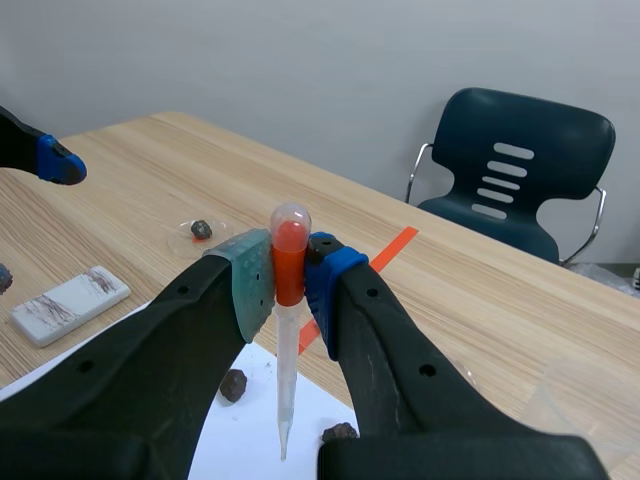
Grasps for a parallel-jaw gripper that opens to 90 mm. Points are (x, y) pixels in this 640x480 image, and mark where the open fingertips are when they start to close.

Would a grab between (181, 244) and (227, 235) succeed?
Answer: No

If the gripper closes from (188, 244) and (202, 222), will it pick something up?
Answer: Yes

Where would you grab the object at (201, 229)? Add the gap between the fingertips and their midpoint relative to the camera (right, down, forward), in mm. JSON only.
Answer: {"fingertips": [[179, 232], [223, 233]], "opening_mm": 61, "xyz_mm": [-177, -7, 558]}

